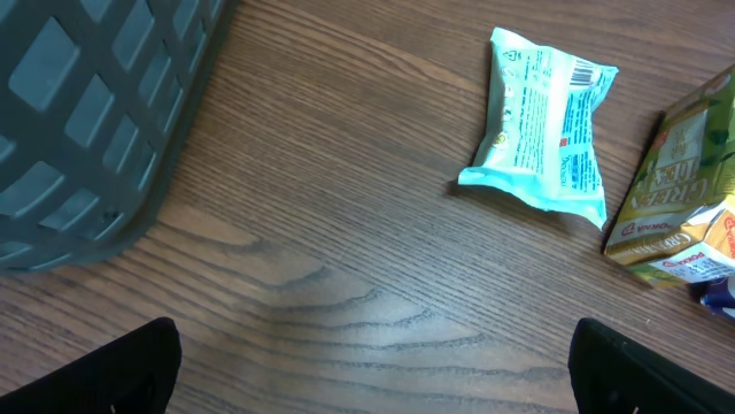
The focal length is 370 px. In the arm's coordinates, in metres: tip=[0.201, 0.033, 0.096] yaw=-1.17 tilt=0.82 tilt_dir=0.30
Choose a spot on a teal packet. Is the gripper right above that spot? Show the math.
Teal packet: at (534, 161)
Where the gripper would land: (343, 344)
Offset right in the picture ≈ 0.104 m
Offset up in the picture ≈ 0.098 m
Picture right, in the arm's axes = (cos(yaw), sin(yaw)) = (cos(-1.17), sin(-1.17)) = (0.390, -0.921)
Picture up, in the arm's axes = (-sin(yaw), cos(yaw)) = (0.921, 0.390)
Move = offset right × picture right + offset up × picture up = 0.104 × (0.390, -0.921) + 0.098 × (0.921, 0.390) = (0.131, -0.058) m
Goal = tip + move = (0.201, 0.033) + (0.131, -0.058) = (0.332, -0.025) m
Distance to move = √(0.131² + (-0.058)²) = 0.143 m
Lined up (within 0.02 m)? 0.143 ≥ 0.02, so no
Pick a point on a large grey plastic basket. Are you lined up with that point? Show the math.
Large grey plastic basket: at (108, 59)
Where the gripper would land: (343, 344)
Offset right in the picture ≈ -0.086 m
Offset up in the picture ≈ 0.086 m
Picture right, in the arm's axes = (cos(yaw), sin(yaw)) = (cos(-1.17), sin(-1.17)) = (0.390, -0.921)
Picture up, in the arm's axes = (-sin(yaw), cos(yaw)) = (0.921, 0.390)
Move = offset right × picture right + offset up × picture up = -0.086 × (0.390, -0.921) + 0.086 × (0.921, 0.390) = (0.046, 0.113) m
Goal = tip + move = (0.201, 0.033) + (0.046, 0.113) = (0.247, 0.146) m
Distance to move = √(0.046² + 0.113²) = 0.122 m
Lined up (within 0.02 m)? 0.122 ≥ 0.02, so no
